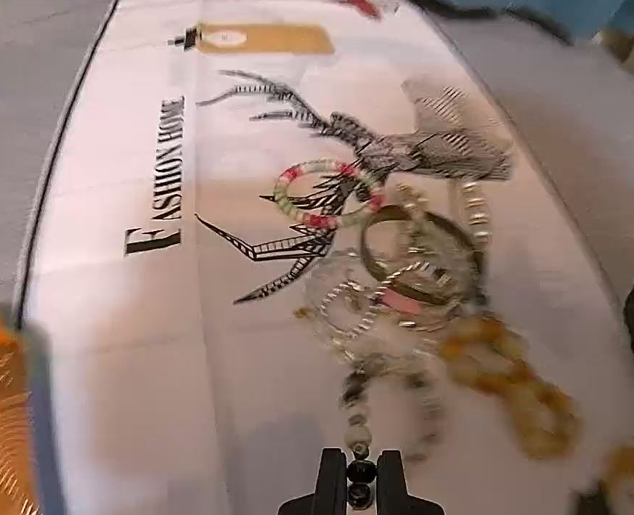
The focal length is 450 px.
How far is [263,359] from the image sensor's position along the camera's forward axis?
0.177m

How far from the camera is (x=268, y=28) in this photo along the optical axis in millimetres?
353

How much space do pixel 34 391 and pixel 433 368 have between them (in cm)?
17.3

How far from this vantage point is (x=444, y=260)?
0.732ft

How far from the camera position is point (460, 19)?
44.9cm

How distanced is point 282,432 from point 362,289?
76mm

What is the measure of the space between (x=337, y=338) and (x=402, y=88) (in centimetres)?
21.9

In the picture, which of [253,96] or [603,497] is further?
[253,96]

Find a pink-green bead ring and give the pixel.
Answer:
(324, 196)

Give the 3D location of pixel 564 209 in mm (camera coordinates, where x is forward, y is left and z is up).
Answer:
(272, -166, 39)

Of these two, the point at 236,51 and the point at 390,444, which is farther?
the point at 236,51

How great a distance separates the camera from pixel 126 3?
370 mm

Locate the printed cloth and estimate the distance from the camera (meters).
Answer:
[132, 377], 0.165 meters

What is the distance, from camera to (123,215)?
213mm

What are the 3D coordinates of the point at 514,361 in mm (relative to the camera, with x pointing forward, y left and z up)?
(194, -94, -47)

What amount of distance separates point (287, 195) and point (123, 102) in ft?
0.466

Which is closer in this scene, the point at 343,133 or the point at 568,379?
the point at 568,379

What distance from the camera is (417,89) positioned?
0.324 m

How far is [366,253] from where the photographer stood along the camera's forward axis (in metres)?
0.218
